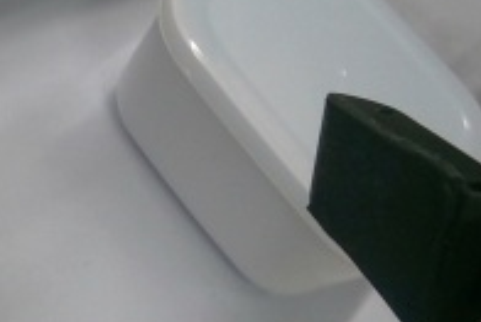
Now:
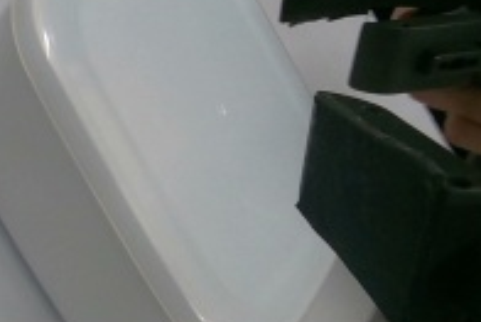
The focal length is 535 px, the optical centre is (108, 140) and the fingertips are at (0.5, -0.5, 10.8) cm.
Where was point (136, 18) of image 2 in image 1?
[258, 13]
